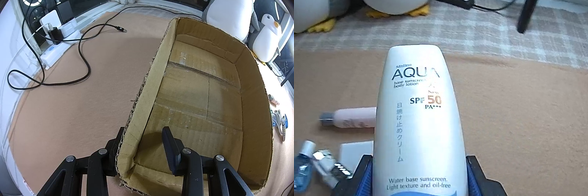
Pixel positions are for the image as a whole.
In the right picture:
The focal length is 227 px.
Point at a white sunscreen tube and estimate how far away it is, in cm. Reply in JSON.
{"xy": [421, 141], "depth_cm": 10.1}
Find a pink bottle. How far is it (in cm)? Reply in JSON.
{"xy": [351, 121], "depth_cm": 22.1}
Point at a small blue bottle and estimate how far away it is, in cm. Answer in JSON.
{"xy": [298, 170], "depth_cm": 20.1}
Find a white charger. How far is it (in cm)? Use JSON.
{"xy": [353, 154], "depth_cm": 19.2}
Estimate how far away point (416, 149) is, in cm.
9.9
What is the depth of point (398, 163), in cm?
9.7
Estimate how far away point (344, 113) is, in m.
0.224
